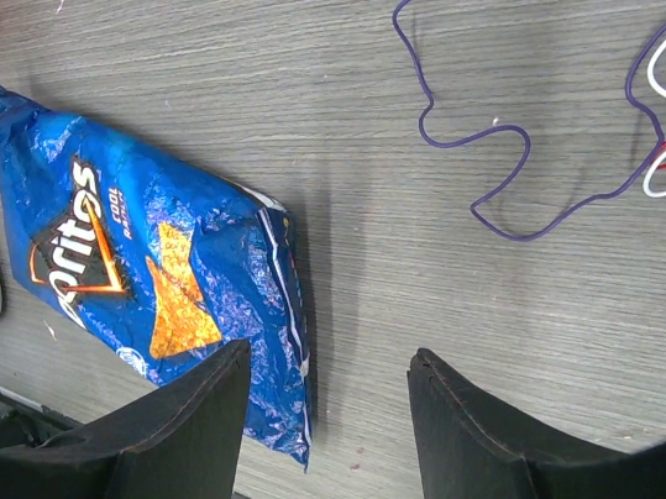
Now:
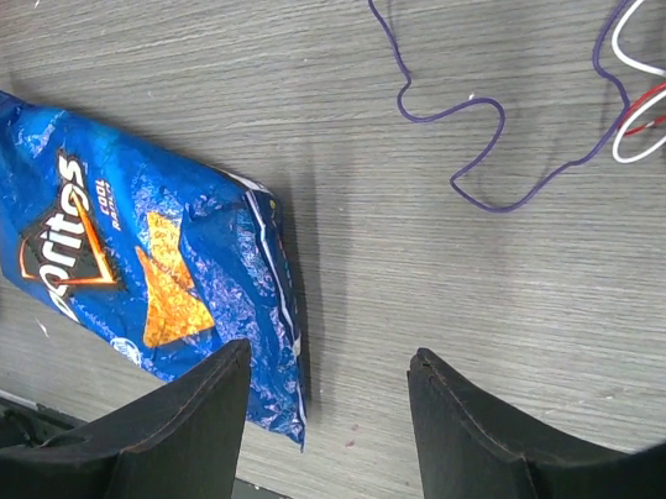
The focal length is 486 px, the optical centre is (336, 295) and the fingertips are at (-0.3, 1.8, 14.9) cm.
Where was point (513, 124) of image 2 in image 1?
[538, 151]
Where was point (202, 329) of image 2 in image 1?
[209, 342]
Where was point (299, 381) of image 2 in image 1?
[306, 401]
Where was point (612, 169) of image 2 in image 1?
[640, 202]
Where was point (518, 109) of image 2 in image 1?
[543, 135]
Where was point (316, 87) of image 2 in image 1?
[336, 103]
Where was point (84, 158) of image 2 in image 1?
[98, 166]
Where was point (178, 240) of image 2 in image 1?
[189, 252]
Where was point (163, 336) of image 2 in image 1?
[170, 348]
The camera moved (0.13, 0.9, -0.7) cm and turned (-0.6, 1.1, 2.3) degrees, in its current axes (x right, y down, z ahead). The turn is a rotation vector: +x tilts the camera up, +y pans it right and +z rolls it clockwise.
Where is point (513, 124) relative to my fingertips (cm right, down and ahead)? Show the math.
Match in image 1: (538, 151)
Lens distortion: small
With the camera's turn undone = (538, 151) rotated by (0.6, -1.1, -2.3) degrees = (522, 139)
Disparity in y = 139 - 124 = 15 px
Pixels from centre = 139 - 295 = -156 px
Depth = (focal length * move down - pixels from centre * move ahead) / disparity = (486 * 0.9 - (-156) * (-0.7)) / 15 = (437.4 - 109.2) / 15 = 328.2 / 15 = 21.9 cm
Right of the camera: about 8.1 cm
Down from the camera: about -7.8 cm
Offset = (right, down, depth) - fingertips = (8.1, -7.8, 21.9) - (-0.3, 1.8, 14.9) = (8.4, -9.6, 7.0) cm
Between the fingers? no
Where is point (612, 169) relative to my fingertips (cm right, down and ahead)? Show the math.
Match in image 1: (640, 202)
Lens distortion: small
With the camera's turn undone = (640, 202) rotated by (0.6, -1.1, -2.3) degrees = (624, 186)
Disparity in y = 186 - 169 = 17 px
Pixels from centre = 186 - 295 = -109 px
Depth = (focal length * move down - pixels from centre * move ahead) / disparity = (486 * 0.9 - (-109) * (-0.7)) / 17 = (437.4 - 76.3) / 17 = 361.1 / 17 = 21.2 cm
Right of the camera: about 12.2 cm
Down from the camera: about -5.6 cm
Offset = (right, down, depth) - fingertips = (12.2, -5.6, 21.2) - (-0.3, 1.8, 14.9) = (12.5, -7.4, 6.3) cm
Between the fingers? no
